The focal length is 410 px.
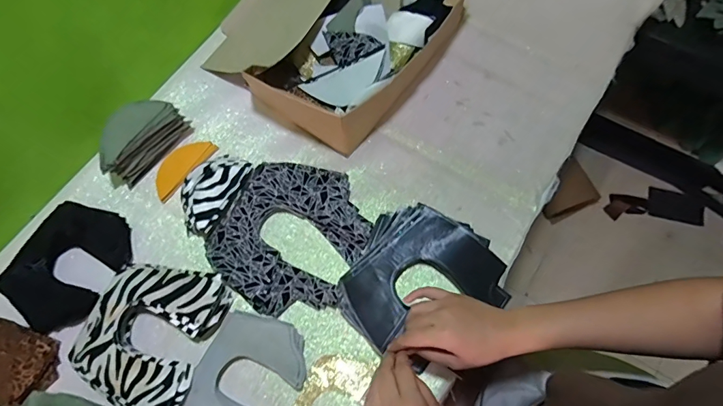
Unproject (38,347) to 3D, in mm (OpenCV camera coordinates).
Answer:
(-395, 177, 503)

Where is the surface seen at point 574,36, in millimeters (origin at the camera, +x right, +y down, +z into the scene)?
(364, -285, 703)

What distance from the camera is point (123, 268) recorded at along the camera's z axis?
51.9 centimetres

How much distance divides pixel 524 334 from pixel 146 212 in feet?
1.696

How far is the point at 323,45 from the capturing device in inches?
24.81

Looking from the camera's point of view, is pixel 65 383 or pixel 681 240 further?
pixel 681 240

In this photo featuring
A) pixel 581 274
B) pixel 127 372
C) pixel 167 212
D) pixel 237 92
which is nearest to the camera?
pixel 127 372

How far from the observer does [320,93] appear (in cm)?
60.8

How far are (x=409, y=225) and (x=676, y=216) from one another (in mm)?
1170

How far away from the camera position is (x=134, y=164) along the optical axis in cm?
58.1

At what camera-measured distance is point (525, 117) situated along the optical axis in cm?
63.8

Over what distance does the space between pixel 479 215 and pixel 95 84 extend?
0.579m

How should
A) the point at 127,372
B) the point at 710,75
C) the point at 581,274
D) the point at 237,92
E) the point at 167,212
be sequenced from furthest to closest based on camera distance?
the point at 581,274 → the point at 710,75 → the point at 237,92 → the point at 167,212 → the point at 127,372

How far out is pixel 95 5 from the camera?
1.763 feet

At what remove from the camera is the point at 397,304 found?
0.512m

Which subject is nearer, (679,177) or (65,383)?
(65,383)

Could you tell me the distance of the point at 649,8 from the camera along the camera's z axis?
68.2 cm

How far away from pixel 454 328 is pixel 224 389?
0.958 feet

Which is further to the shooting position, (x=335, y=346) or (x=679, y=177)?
(x=679, y=177)

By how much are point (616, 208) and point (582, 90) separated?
31.99 inches

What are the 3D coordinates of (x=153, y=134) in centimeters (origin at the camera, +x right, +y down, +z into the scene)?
(-29.3, -9.7, 58.0)

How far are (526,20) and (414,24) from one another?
0.244m

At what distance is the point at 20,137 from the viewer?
0.519 m
